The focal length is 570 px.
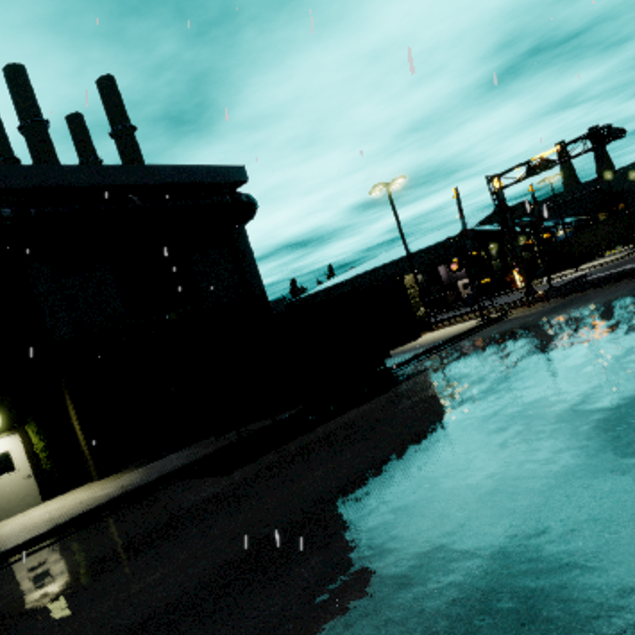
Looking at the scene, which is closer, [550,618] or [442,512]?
[550,618]

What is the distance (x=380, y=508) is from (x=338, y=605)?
2.65m

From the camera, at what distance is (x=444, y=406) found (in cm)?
1414

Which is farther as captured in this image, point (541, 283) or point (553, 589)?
point (541, 283)

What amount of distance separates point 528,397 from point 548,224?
2587 inches

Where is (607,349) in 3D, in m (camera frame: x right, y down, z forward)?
(7.08, 0.93, 15.12)

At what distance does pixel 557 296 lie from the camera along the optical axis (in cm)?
3440

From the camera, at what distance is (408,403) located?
16.2m

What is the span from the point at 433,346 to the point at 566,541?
22652 millimetres

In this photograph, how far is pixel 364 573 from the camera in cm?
616

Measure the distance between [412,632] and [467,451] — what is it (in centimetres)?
528

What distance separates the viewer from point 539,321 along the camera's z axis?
2703cm

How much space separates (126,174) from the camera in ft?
71.0

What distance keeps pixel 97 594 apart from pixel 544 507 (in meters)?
6.31

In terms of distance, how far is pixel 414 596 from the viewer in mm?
5357

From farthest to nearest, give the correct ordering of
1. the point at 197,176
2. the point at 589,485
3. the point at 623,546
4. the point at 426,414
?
the point at 197,176, the point at 426,414, the point at 589,485, the point at 623,546

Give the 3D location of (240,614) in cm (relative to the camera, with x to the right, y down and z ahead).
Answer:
(-86, 331, 595)

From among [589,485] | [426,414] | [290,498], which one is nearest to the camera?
[589,485]

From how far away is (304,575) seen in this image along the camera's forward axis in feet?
21.5

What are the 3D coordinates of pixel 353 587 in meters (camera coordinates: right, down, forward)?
(0.37, 2.90, 5.88)

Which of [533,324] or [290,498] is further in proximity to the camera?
[533,324]

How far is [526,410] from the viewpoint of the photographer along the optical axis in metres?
11.4

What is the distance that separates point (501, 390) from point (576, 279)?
120 ft
